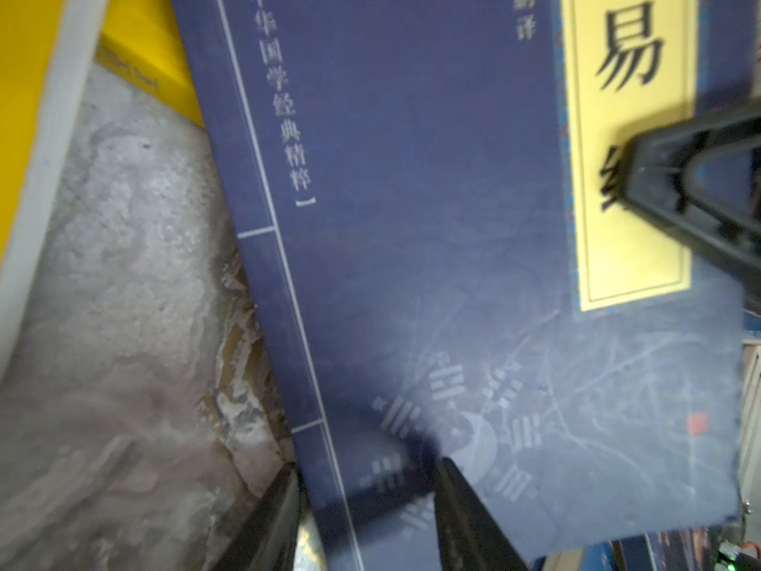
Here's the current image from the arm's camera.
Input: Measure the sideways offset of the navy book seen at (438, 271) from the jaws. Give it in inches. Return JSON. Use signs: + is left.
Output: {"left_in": -0.7}
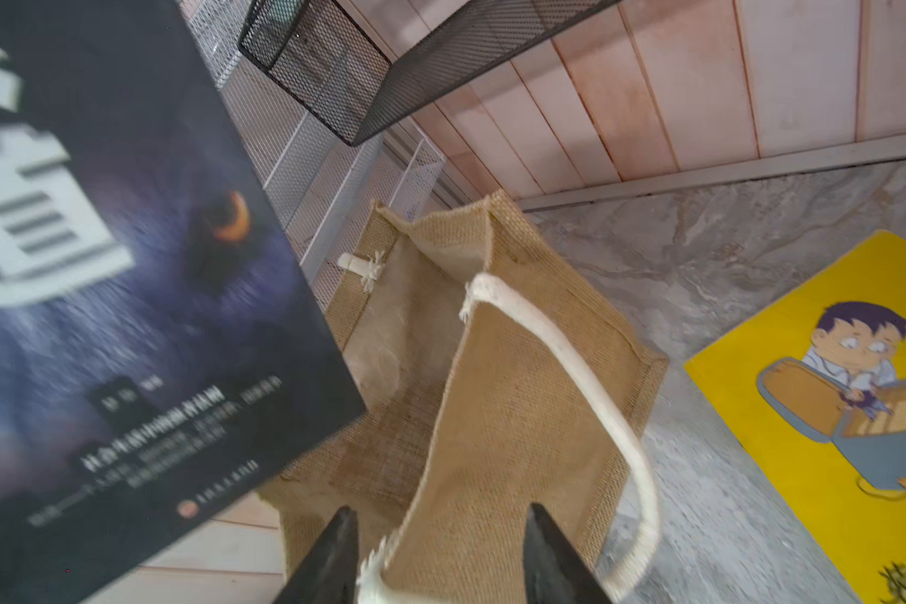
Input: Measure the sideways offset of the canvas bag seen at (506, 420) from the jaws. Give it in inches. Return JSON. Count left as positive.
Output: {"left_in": -1.4}
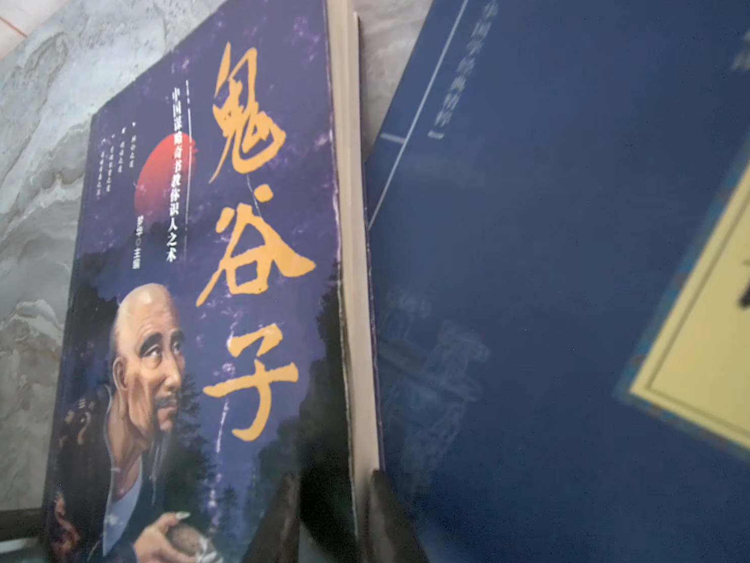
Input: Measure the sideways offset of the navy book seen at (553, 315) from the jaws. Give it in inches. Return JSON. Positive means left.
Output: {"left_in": -2.1}
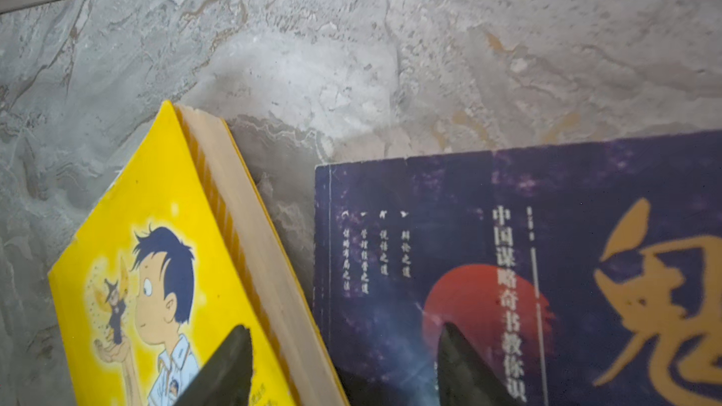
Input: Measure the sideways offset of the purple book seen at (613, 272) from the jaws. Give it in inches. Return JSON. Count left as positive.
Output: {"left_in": -2.8}
